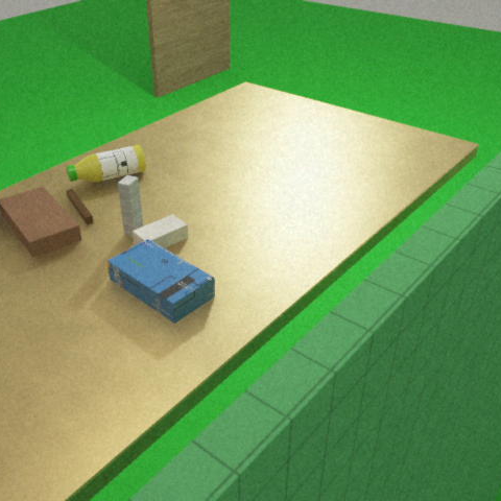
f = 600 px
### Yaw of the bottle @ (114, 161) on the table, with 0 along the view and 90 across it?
about 62°

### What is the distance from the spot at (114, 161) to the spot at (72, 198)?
about 4 inches

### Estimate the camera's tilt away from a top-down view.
about 55°

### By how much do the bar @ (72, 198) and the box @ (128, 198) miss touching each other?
about 3 inches

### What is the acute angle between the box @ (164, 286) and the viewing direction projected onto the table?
about 49°

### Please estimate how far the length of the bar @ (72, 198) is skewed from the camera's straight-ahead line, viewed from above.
about 32°

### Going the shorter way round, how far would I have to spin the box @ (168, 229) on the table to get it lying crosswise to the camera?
about 41°

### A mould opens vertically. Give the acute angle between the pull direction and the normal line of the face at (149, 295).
about 89°

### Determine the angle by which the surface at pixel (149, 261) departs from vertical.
about 90°

